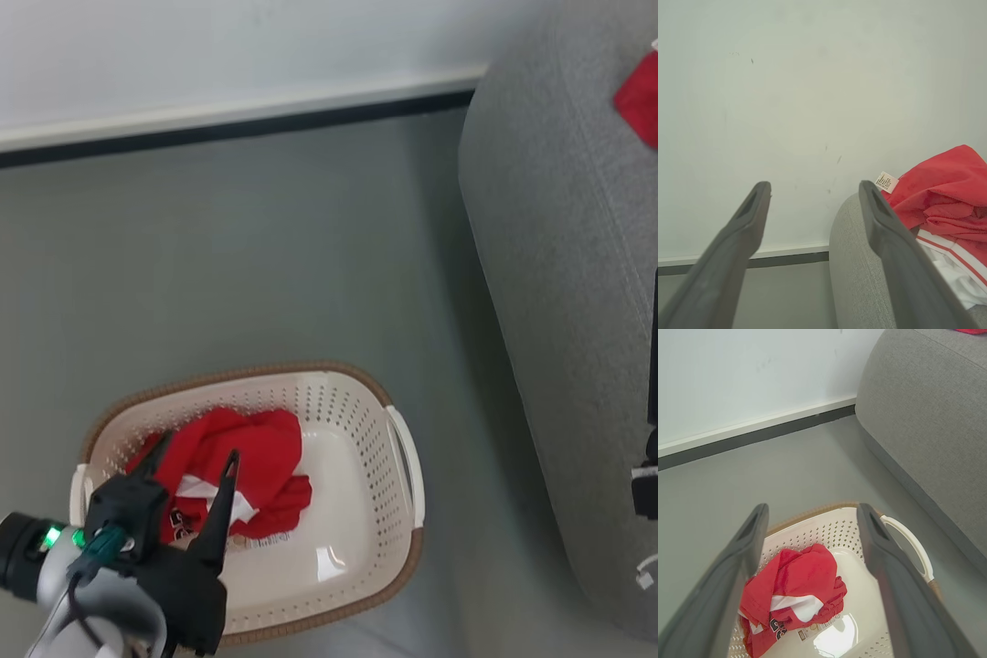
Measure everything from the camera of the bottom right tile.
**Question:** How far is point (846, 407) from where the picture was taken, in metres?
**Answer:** Approx. 0.698 metres

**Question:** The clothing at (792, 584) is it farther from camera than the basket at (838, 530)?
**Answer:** No

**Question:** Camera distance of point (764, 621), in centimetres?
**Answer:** Approx. 32.6 centimetres

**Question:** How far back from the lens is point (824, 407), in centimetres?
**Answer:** Approx. 65.6 centimetres

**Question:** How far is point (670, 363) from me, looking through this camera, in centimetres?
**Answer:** Approx. 40.2 centimetres

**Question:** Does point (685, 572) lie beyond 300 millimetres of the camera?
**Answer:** Yes

